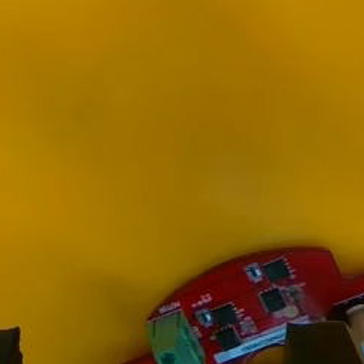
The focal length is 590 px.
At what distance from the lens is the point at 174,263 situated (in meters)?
0.164

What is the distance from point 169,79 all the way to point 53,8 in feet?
0.103

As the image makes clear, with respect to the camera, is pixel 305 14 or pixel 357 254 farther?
pixel 357 254

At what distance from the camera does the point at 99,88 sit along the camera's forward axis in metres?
0.136

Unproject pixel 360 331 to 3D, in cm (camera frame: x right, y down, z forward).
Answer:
(4.4, 3.6, 15.6)

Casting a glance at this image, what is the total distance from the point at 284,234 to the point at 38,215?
64 mm

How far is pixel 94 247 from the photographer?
160 mm

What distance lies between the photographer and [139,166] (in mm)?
148

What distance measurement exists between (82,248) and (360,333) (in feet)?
0.240

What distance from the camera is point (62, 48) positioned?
0.131 metres

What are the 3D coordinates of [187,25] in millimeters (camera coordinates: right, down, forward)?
(1, -35, 129)

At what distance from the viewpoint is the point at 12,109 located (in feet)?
0.453

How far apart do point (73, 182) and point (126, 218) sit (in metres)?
0.017

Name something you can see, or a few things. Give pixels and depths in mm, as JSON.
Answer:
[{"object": "board", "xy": [243, 315], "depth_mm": 168}]

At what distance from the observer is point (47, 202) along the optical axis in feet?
0.499

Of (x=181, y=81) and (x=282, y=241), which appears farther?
(x=282, y=241)

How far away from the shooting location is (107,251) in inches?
6.34
